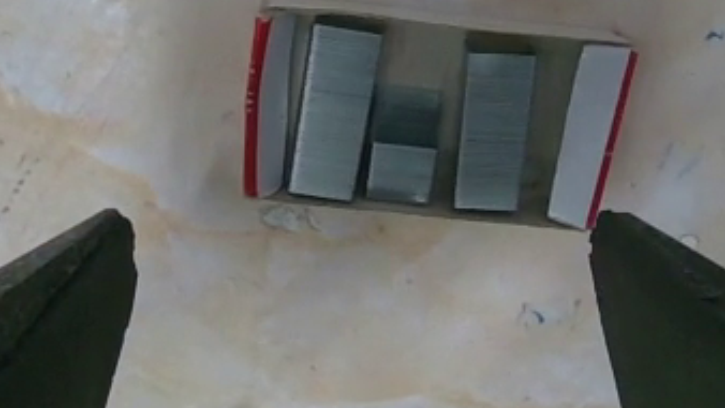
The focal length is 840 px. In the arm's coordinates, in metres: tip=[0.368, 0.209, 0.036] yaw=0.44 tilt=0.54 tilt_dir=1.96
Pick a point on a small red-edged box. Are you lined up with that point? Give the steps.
Small red-edged box: pixel (584, 67)
Spot straight below the gripper: (368, 197)
Offset right in the picture ~ 0.039 m
Offset up in the picture ~ 0.027 m
Picture right, in the arm's axes = (cos(yaw), sin(yaw)) = (cos(0.44), sin(0.44)) = (0.905, 0.426)
Picture up, in the arm's axes = (-sin(yaw), cos(yaw)) = (-0.426, 0.905)
Move = offset right * picture right + offset up * picture up = 0.039 * (0.905, 0.426) + 0.027 * (-0.426, 0.905) = (0.024, 0.041) m
Target = tip + move = (0.368, 0.209) + (0.024, 0.041) = (0.392, 0.250) m
Length of the move = sqrt(0.024**2 + 0.041**2) = 0.048 m
Lined up (within 0.02 m)? 0.048 >= 0.02, so no
